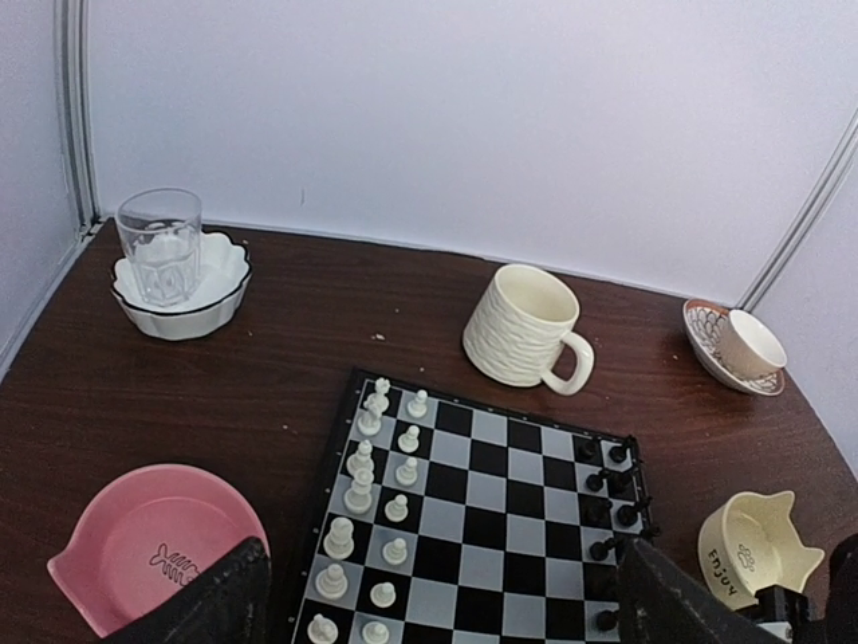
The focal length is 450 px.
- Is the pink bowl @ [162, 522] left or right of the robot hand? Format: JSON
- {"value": "left"}
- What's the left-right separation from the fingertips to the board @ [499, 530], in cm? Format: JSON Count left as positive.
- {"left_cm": -4.0}
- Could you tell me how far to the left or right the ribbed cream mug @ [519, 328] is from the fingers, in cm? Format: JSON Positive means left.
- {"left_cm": -6.6}
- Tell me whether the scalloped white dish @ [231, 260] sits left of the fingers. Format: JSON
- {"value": true}
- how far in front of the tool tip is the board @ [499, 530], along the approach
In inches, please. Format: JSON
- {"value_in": 6.2}
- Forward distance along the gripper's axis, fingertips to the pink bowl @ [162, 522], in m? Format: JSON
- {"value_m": 0.105}
